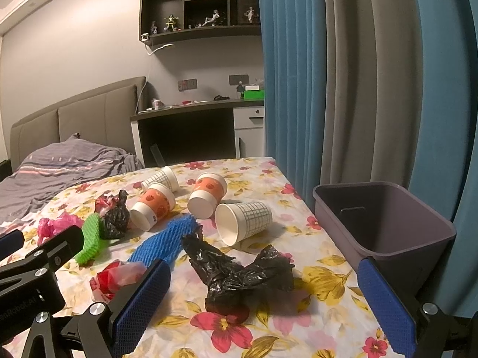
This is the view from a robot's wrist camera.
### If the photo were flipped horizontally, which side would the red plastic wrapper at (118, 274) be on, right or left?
right

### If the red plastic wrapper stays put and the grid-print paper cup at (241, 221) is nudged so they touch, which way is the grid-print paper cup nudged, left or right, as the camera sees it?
left

